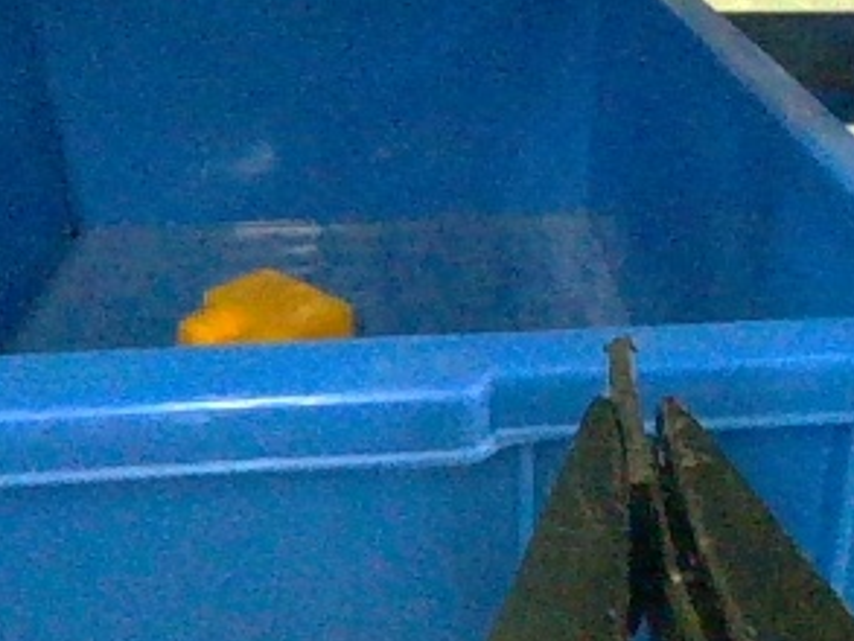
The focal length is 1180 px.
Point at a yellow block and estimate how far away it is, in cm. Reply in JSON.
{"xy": [263, 310], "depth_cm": 52.4}
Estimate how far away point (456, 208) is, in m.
0.70
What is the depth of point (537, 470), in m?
0.23
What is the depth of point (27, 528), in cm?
22.0
